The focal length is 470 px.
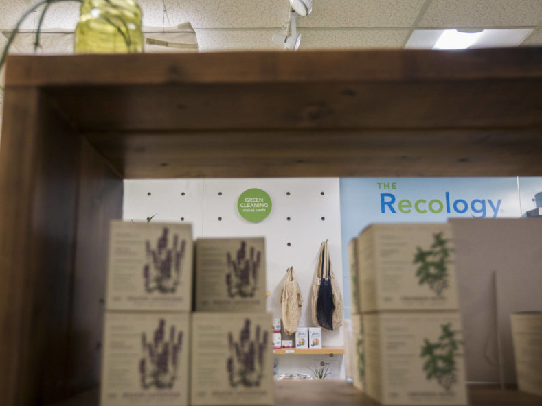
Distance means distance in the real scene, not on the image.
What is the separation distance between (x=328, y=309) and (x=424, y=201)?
5.08 feet

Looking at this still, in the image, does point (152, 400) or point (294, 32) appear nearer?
point (152, 400)

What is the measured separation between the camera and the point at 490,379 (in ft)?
3.11

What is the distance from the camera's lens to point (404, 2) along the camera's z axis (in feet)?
8.47

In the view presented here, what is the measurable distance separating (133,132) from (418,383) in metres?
0.66

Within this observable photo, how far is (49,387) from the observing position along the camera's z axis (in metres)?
0.72

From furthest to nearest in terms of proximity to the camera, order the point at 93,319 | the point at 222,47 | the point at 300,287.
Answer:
the point at 300,287 → the point at 222,47 → the point at 93,319

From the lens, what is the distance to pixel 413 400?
72 cm

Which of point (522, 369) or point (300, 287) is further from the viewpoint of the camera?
point (300, 287)

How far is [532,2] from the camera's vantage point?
8.54 ft

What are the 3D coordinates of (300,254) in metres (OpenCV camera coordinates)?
(0.30, 0.53, 4.86)

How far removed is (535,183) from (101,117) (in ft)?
17.5

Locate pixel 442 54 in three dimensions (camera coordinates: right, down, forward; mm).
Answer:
(255, -222, 721)

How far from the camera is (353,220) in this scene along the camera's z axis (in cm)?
501

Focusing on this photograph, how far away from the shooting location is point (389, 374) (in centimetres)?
73

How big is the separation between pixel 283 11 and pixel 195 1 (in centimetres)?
49

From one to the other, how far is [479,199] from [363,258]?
4676 mm

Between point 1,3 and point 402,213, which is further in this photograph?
point 402,213

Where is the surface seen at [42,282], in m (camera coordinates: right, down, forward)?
(-0.35, 0.12, 0.70)

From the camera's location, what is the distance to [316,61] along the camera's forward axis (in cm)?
72

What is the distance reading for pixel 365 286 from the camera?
83 cm

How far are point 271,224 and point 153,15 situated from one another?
270cm

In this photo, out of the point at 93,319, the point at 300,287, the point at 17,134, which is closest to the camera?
the point at 17,134
